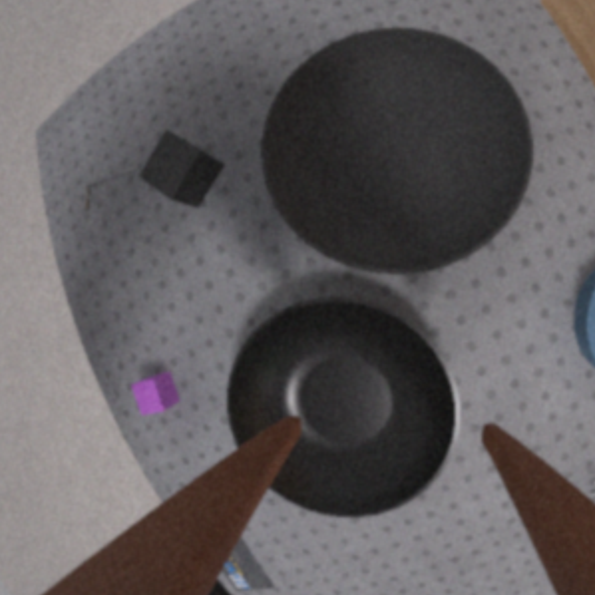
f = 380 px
depth of the cube @ (182,170) - 268 millimeters
camera-to-surface at (176,444) distance - 335 millimeters
the card @ (245,570) range from camera - 330 millimeters
the surface at (247,588) minus the bowl @ (347,404) depth - 49 millimeters
